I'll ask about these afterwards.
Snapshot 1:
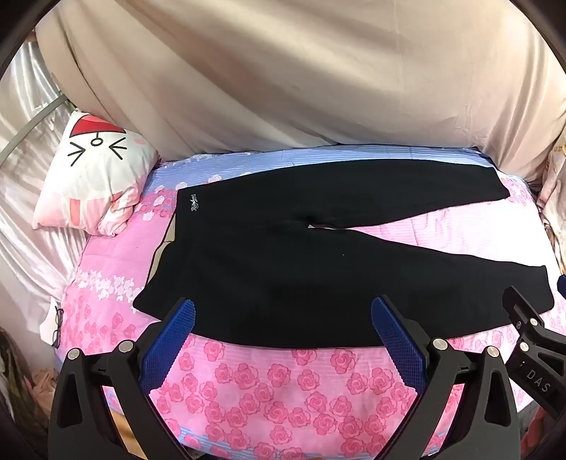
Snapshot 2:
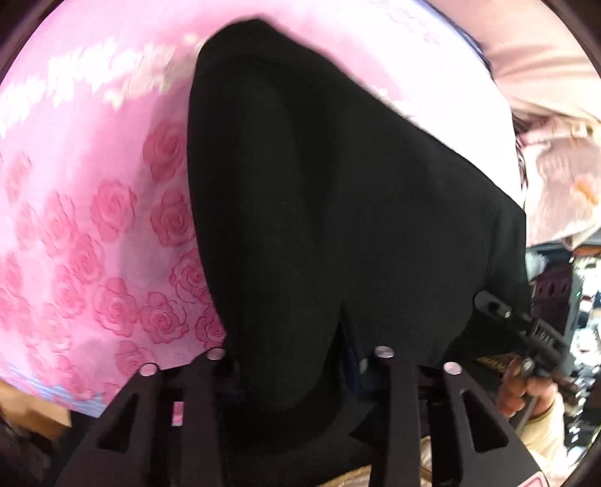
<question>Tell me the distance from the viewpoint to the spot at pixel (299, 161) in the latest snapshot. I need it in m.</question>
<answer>About 0.127 m from the camera.</answer>
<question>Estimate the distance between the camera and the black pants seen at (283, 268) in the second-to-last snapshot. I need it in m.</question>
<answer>The camera is 0.362 m from the black pants seen at (283, 268) in the second-to-last snapshot.</answer>
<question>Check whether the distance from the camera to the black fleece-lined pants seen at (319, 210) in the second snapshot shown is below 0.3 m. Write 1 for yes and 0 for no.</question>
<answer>1</answer>
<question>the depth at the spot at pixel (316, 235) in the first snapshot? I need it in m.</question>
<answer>Looks like 0.392 m.</answer>
